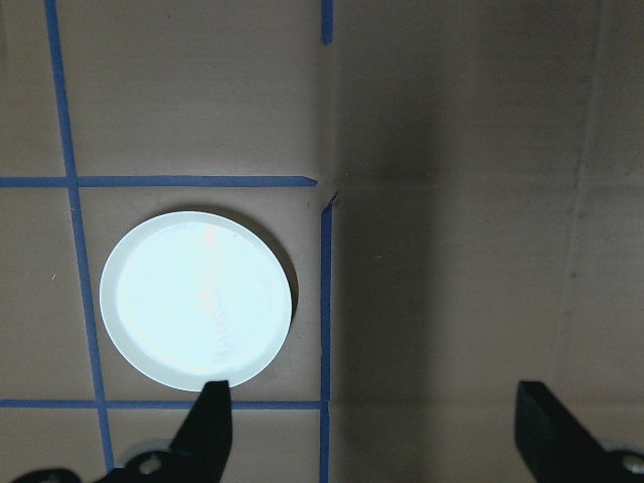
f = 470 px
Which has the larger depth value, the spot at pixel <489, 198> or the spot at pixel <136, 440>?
spot at pixel <136, 440>

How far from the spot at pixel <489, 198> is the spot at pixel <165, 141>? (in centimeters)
30.4

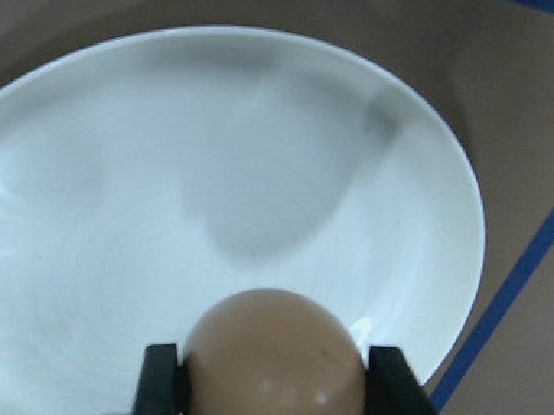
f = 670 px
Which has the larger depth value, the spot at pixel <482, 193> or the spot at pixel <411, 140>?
spot at pixel <482, 193>

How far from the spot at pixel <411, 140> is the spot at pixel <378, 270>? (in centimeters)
5.3

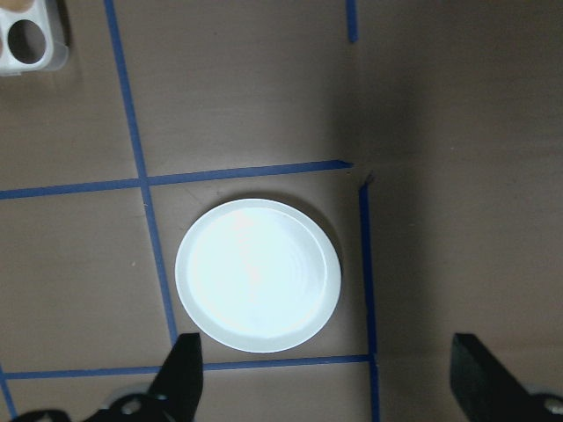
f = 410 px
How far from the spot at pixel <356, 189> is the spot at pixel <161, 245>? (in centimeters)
23.0

